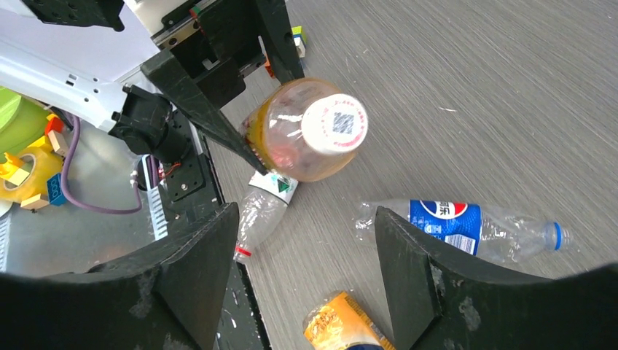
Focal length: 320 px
I'm wondering whether the white cap seen at (333, 123) is less wide than 0.059 m.

Yes

Which one is less deep in the scene, the white cap seen at (333, 123) or the Pepsi bottle seen at (496, 233)?

white cap

